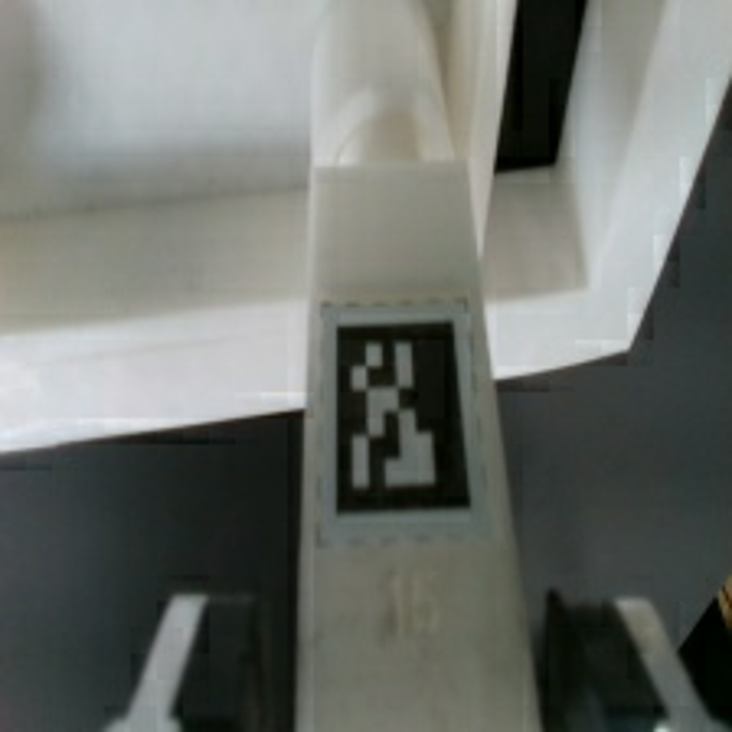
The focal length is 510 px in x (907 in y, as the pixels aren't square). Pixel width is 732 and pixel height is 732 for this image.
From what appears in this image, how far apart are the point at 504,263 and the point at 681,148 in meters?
0.045

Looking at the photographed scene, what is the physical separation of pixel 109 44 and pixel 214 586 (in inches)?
6.92

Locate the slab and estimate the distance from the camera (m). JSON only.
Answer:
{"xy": [165, 295], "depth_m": 0.137}

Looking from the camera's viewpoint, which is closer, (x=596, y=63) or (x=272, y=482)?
(x=596, y=63)

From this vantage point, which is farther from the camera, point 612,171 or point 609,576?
point 609,576

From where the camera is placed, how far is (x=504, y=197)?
0.511 feet

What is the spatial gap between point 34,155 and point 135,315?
0.117 ft

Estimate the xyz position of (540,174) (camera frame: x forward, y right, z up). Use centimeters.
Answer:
(15.8, 5.2, 3.2)

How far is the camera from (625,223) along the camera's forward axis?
133mm

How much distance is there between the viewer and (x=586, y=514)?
266 mm

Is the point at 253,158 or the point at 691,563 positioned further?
the point at 691,563

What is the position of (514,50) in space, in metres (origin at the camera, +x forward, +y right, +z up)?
(0.141, 0.039, 0.048)

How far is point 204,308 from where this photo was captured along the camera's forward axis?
13.6 cm

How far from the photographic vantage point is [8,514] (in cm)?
21.8

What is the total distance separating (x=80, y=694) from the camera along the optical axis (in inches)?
12.11

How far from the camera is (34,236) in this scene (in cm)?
14.3

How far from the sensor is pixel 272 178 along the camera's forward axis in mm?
146

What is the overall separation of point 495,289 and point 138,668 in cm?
25.5
